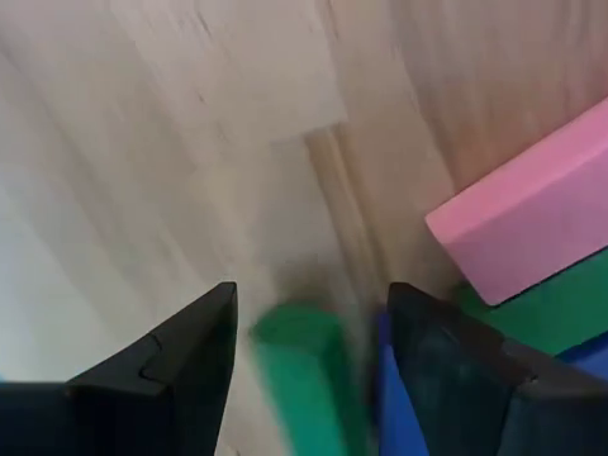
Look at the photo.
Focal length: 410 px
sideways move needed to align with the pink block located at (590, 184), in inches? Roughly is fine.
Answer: That's 2in to the right.
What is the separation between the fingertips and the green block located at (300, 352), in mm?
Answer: About 16mm.
